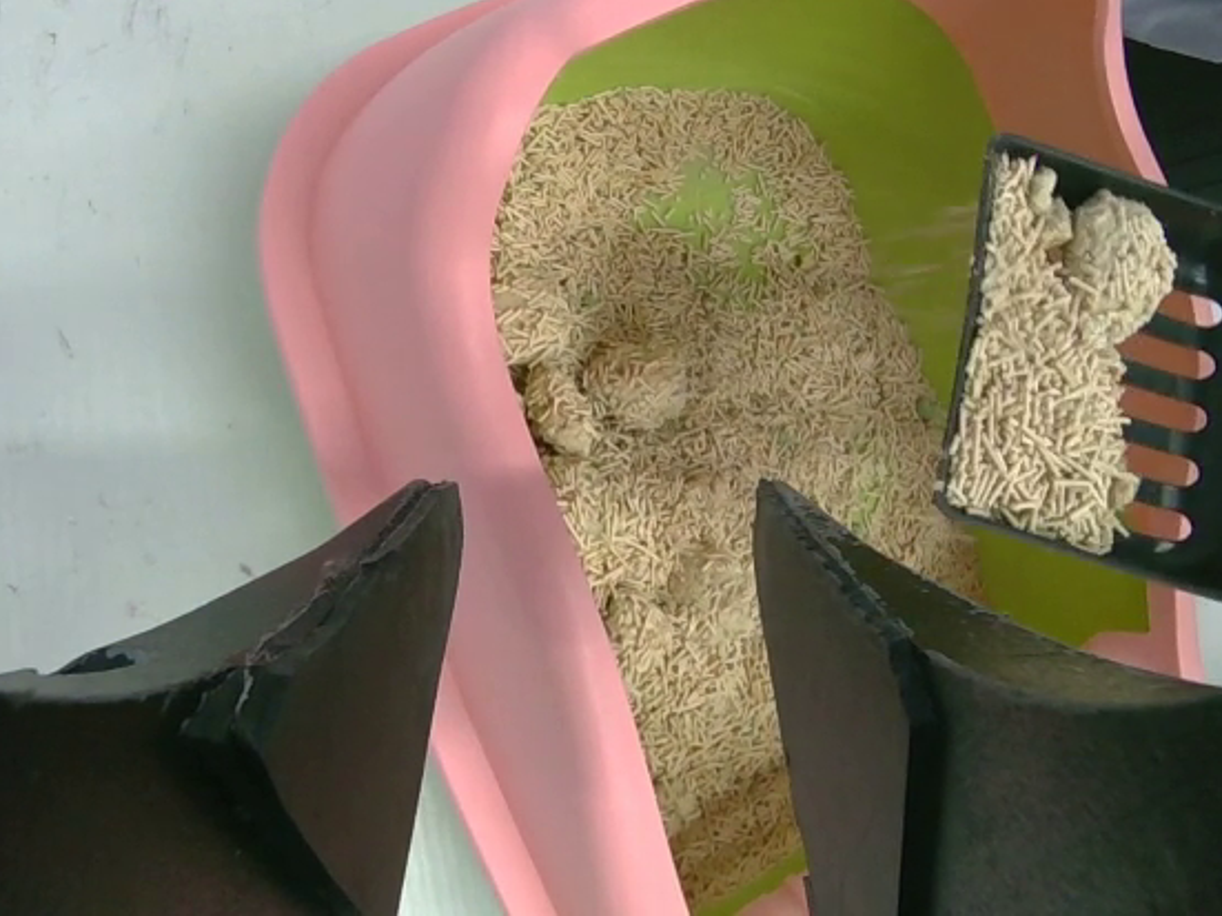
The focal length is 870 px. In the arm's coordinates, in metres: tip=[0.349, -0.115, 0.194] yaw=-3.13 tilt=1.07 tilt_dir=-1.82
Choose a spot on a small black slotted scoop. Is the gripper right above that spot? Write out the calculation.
Small black slotted scoop: pixel (1214, 404)
Spot straight below the gripper: (536, 498)
Gap right in the image ≈ 0.185 m
Gap up in the image ≈ 0.028 m
Image right, in the arm's axes = (cos(yaw), sin(yaw)) = (cos(-3.13), sin(-3.13)) = (-1.000, -0.012)
Image up, in the arm's axes = (-sin(yaw), cos(yaw)) = (0.012, -1.000)
Move = gap right · image right + gap up · image up = 0.185 · (-1.000, -0.012) + 0.028 · (0.012, -1.000) = (-0.185, -0.030) m
Goal = tip + move = (0.349, -0.115) + (-0.185, -0.030) = (0.164, -0.145) m
Length of the move = √((-0.185)² + (-0.030)²) = 0.187 m
Lined up (within 0.02 m)? 0.187 ≥ 0.02, so no
